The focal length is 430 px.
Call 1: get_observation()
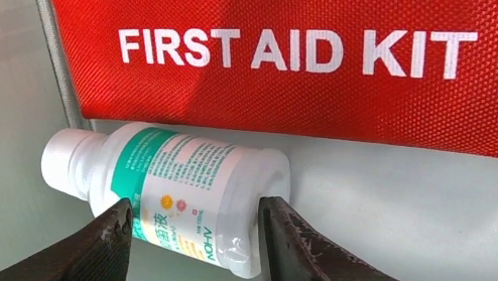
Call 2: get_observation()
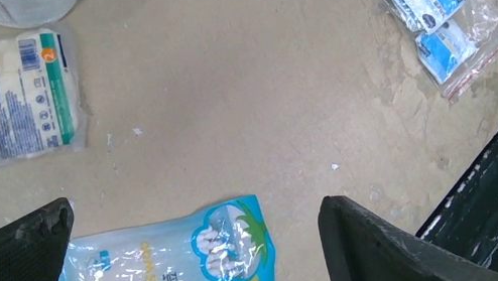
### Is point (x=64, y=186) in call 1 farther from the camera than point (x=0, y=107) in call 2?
No.

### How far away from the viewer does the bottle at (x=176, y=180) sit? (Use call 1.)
6in.

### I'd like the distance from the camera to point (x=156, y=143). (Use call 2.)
13in.

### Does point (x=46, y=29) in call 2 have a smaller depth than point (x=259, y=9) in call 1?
No.

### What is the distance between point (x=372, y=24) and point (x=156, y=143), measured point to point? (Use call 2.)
9in.

